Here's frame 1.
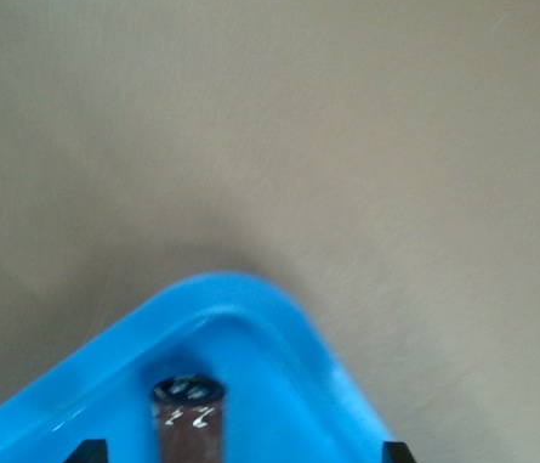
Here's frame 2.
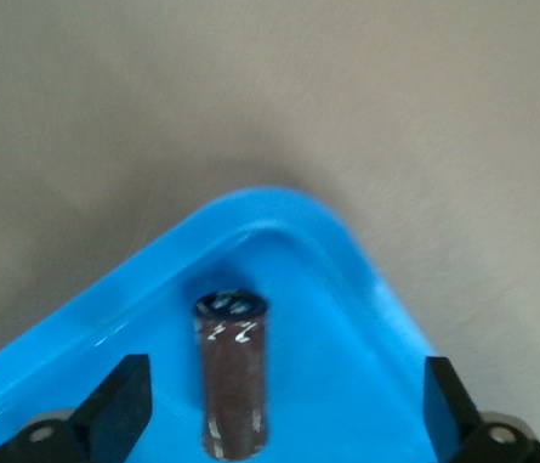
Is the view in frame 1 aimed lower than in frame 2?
No
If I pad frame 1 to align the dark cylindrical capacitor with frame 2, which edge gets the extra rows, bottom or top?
Bottom
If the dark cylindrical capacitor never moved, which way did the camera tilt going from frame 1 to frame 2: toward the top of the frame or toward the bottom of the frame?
Toward the bottom of the frame
